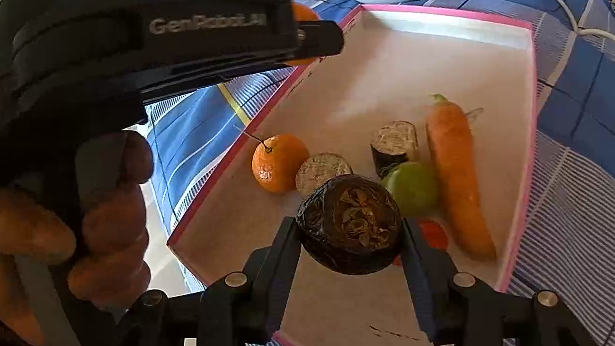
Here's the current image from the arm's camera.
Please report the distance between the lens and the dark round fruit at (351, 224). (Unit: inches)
4.1 in
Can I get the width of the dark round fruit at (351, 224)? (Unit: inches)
1.6 in
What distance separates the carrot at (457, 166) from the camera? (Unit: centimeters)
15.2 cm
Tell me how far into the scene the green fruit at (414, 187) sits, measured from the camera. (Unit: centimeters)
14.6 cm
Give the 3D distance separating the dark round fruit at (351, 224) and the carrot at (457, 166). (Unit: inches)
3.0 in
